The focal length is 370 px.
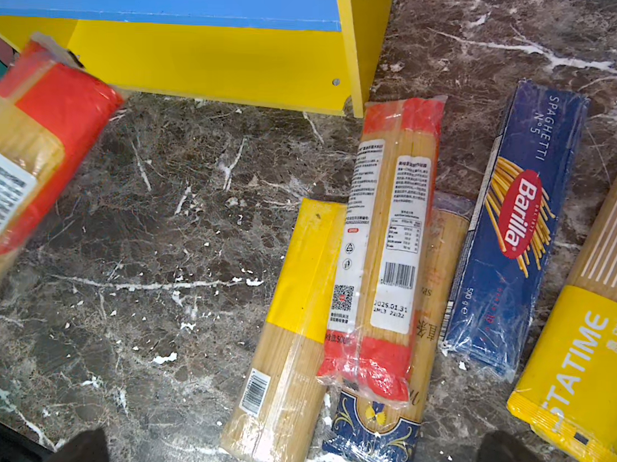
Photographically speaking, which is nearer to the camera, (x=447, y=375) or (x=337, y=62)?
(x=447, y=375)

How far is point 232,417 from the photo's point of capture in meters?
0.375

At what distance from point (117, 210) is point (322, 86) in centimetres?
31.6

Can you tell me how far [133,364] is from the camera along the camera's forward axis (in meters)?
0.438

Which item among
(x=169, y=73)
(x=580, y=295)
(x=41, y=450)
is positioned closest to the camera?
(x=580, y=295)

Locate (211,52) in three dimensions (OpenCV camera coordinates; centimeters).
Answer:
(-13.9, -23.7, 53.0)

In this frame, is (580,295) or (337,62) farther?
(337,62)

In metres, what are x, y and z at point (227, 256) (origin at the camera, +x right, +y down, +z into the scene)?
(-0.099, 0.030, 0.450)

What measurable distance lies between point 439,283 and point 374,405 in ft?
0.406

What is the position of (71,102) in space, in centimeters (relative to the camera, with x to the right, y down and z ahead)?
(-16.0, -8.1, 24.6)

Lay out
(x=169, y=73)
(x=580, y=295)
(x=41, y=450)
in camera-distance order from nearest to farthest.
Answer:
(x=580, y=295) → (x=41, y=450) → (x=169, y=73)

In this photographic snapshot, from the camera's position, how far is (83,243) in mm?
500

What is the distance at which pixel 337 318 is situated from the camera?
360 millimetres

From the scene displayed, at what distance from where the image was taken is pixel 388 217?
1.213 feet

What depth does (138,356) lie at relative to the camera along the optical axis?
1.441 feet

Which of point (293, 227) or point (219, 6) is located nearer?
point (219, 6)

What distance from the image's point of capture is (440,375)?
0.371m

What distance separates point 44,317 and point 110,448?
0.624ft

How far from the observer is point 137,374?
433 millimetres

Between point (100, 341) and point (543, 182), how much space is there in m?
0.520

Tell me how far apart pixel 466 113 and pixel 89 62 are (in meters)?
0.557

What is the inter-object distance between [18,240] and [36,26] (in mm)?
464

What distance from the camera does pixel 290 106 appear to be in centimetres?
48.2
